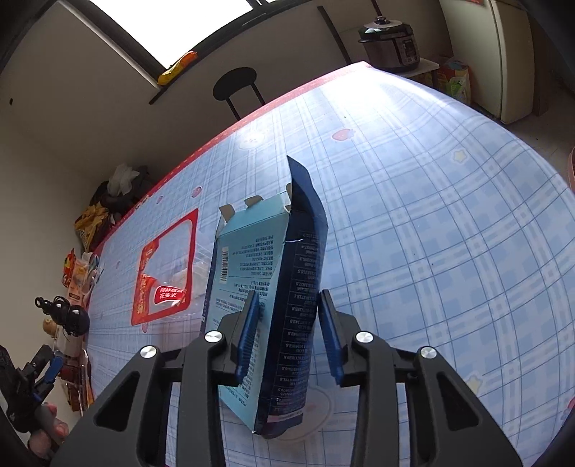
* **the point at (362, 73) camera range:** 11.8 inches
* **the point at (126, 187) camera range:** 38.1 inches
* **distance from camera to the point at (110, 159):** 40.6 inches
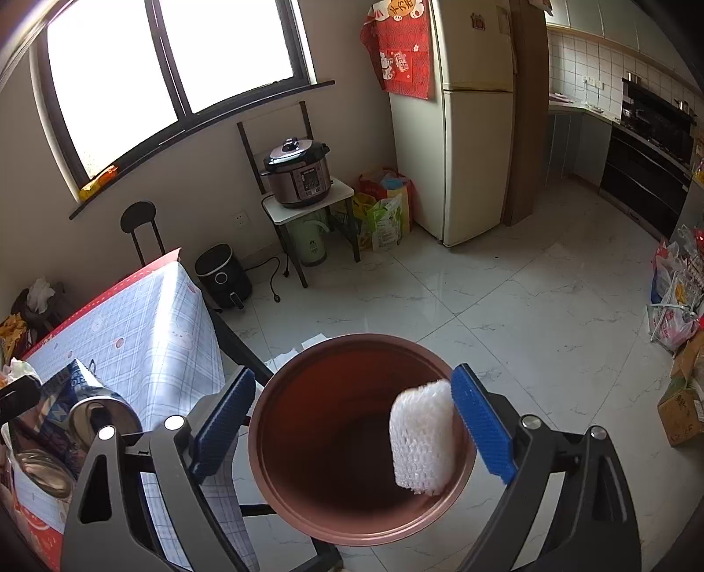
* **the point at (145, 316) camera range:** 15.8 inches
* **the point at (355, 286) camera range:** 53.9 inches
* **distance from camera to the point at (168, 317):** 14.7 inches
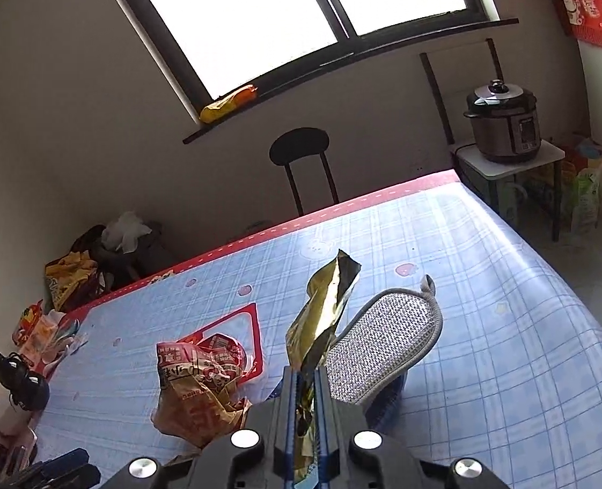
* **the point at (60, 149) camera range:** 50.9 inches
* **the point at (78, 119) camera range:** 48.4 inches
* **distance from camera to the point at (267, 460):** 2.6 inches
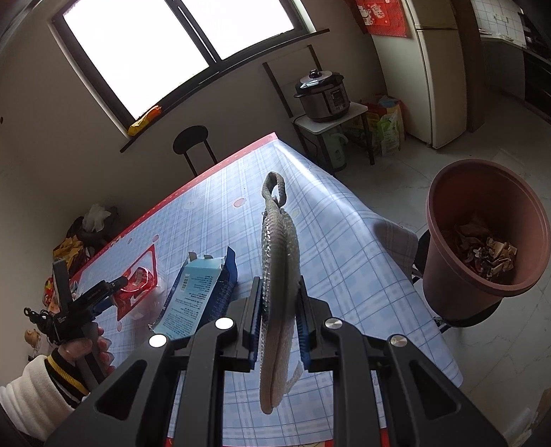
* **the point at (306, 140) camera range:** 57.8 inches
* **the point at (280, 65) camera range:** 44.0 inches
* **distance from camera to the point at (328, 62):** 45.9 inches
